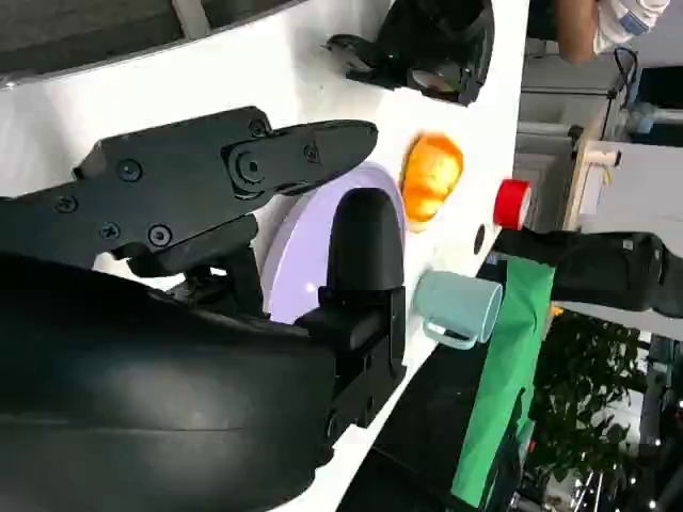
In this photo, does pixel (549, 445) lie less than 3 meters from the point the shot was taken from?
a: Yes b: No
b
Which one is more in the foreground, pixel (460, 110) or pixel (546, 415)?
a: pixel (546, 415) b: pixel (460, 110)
b
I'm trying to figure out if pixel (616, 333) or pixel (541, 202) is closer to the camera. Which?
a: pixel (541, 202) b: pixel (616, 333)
a
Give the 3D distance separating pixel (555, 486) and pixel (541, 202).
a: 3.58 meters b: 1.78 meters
a
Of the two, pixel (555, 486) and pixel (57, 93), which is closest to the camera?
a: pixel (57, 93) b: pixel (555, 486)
a
